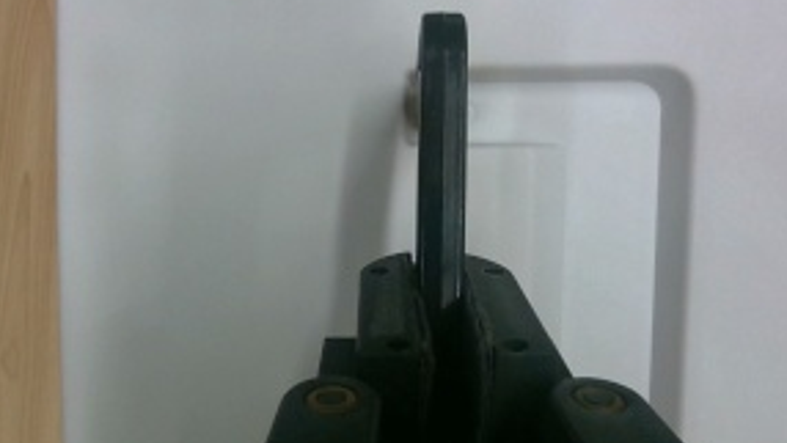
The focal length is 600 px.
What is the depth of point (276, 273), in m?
0.183
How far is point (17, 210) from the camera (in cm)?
32.9
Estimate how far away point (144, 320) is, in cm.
18.6
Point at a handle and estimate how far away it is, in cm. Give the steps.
Pixel: (444, 149)
Opposite edges: (441, 12), (441, 309)
Span in the image = 309 - 12 = 297 px
Real span ≈ 4.7 cm
Distance = focal length × real span / span in the image = 600 × 4.7 / 297 = 9.5 cm
